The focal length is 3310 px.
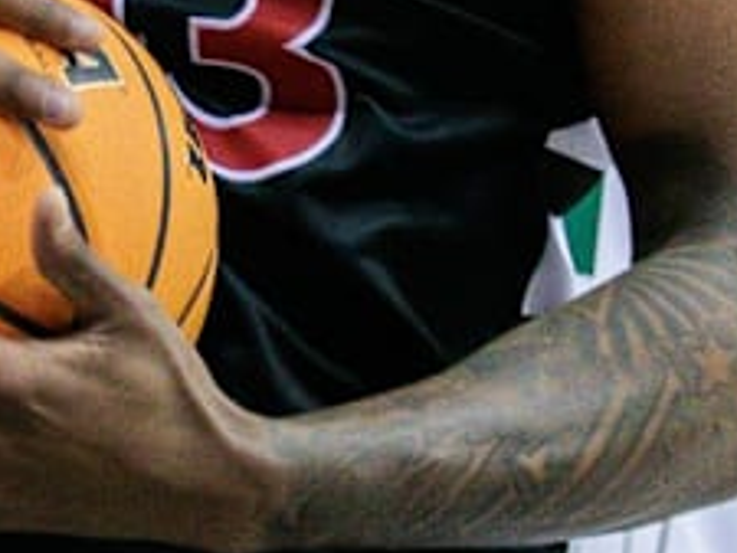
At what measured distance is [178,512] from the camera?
2074 mm

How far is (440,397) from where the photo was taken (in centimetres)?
227

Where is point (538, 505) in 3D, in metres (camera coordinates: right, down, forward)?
(0.12, 0.16, 2.30)

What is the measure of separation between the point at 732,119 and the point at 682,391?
0.22 metres

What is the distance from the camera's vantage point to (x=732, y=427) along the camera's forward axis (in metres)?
2.42

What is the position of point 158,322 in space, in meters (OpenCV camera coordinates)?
(-0.13, 0.03, 2.01)

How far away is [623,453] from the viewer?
2.35 meters

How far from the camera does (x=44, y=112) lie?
203cm

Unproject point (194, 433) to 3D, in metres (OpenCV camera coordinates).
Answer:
(-0.11, 0.10, 2.04)

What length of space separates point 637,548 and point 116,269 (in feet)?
5.29

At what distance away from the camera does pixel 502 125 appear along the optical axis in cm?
252

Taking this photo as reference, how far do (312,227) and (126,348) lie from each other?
422 millimetres

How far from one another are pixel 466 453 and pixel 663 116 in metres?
0.38

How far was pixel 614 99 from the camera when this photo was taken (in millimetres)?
2524

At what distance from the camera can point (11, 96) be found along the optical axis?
79.7 inches

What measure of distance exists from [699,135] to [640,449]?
27 cm

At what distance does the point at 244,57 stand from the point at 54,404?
1.68ft

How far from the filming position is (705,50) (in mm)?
2475
